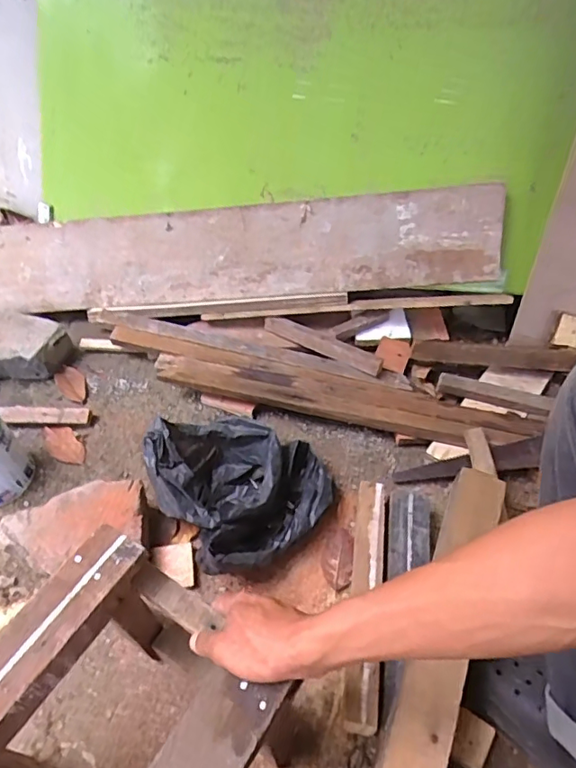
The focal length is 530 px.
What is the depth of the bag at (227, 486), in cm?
77.0
